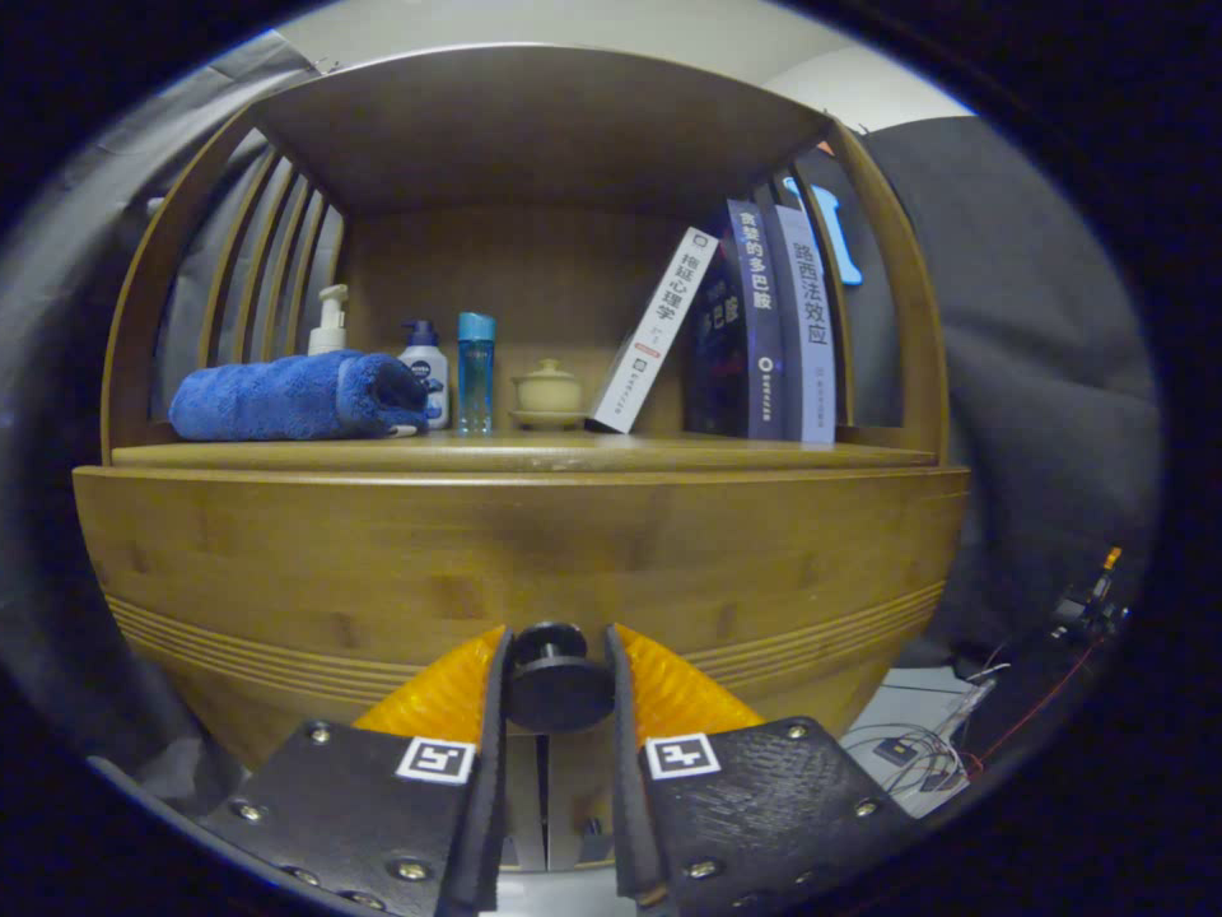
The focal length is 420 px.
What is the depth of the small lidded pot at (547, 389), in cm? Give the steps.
Real size ≈ 6.7 cm
Opposite edges: (516, 394), (582, 394)
Size in pixels = 582 − 516 = 66 px
Depth = focal length × real size / size in pixels = 420 × 6.7 / 66 = 42.6 cm
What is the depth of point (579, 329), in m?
0.51
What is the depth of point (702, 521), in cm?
16.8
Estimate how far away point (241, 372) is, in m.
0.20
